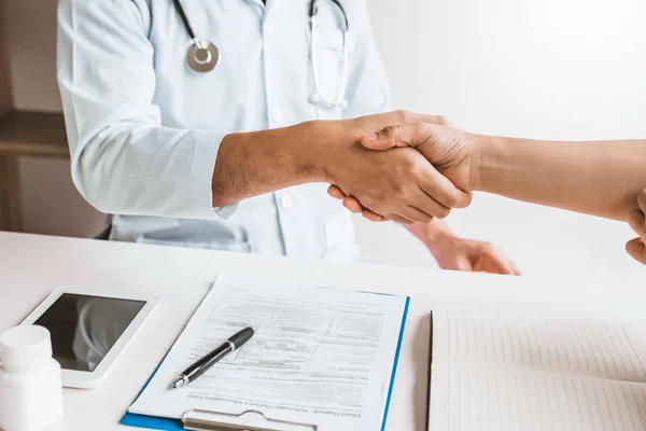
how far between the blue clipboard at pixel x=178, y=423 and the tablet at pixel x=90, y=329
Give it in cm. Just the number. 18.3
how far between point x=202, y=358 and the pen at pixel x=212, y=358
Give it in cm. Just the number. 0.9
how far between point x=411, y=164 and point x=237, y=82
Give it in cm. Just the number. 27.3
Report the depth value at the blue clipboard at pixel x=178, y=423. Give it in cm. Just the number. 95.0
